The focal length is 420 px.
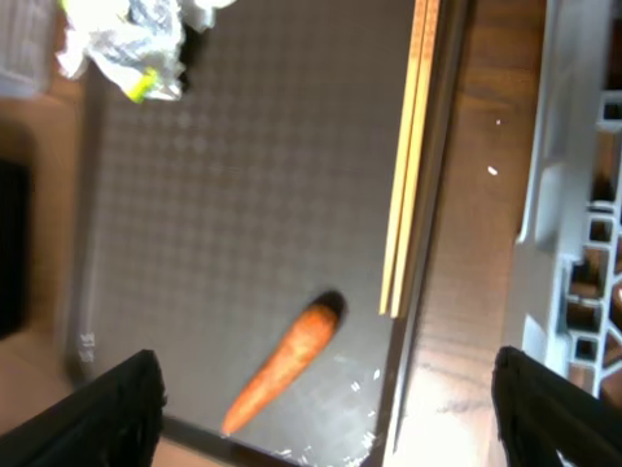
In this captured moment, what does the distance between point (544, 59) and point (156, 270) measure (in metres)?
0.314

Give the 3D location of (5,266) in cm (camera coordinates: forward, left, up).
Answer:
(39.6, 28.5, -3.1)

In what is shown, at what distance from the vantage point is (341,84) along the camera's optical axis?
0.955ft

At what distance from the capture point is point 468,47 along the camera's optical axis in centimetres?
26.2

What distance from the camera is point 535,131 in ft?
0.770

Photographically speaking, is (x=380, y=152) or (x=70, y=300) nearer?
(x=380, y=152)

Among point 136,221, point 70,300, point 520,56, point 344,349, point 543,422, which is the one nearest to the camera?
point 543,422

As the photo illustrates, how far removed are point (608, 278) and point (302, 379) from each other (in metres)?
0.205

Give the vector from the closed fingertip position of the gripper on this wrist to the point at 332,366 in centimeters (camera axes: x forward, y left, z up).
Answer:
(20.4, -1.4, -6.0)

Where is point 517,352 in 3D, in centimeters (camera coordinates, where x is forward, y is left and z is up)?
(8.6, -4.3, -2.5)

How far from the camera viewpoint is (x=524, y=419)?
0.263 ft

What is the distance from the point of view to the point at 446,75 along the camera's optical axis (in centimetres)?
26.7

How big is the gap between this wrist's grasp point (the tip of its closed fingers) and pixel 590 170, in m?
0.147

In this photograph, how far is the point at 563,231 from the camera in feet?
0.533

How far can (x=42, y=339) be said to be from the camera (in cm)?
40.3

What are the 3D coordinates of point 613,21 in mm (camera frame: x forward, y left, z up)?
(225, -167, 117)

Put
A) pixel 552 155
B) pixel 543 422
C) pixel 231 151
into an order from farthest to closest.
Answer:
pixel 231 151 > pixel 552 155 > pixel 543 422

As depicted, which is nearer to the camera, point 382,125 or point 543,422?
point 543,422

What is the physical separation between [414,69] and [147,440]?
26.0 cm

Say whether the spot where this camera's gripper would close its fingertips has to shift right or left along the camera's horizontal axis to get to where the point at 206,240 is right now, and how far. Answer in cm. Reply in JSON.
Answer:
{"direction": "left", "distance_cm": 8.3}

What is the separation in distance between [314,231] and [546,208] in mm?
152

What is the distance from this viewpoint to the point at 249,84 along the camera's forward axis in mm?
316

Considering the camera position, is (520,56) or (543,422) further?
(520,56)

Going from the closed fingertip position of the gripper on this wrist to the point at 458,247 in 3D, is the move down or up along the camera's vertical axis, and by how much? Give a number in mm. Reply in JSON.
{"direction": "up", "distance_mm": 26}

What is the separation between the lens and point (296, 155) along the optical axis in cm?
30.5

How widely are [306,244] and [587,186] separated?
0.596ft

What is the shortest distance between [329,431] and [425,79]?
252mm
